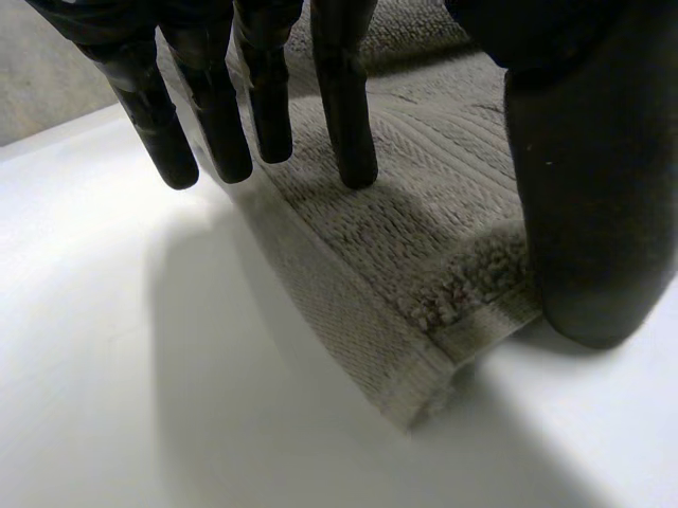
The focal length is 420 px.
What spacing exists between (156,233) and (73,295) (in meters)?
0.056

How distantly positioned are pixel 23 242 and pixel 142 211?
84mm

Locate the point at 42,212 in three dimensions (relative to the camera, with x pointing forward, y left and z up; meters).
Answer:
(0.301, 0.217, 0.033)

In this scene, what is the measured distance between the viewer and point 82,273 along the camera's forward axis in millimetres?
238

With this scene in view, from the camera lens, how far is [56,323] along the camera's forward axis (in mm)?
211

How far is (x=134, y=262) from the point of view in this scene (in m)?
0.235

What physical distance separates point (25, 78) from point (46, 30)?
6.6 cm

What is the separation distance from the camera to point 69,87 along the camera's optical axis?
0.542 meters

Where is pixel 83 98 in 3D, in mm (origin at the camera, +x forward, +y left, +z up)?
(553, 345, 213)

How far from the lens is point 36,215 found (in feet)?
0.980

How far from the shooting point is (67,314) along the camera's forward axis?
0.215 metres

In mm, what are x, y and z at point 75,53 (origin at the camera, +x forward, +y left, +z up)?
(527, 338, 262)

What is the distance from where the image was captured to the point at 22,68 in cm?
51.5

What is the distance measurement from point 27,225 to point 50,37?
0.360 meters

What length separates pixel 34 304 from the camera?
8.86 inches

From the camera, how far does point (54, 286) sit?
23.8cm
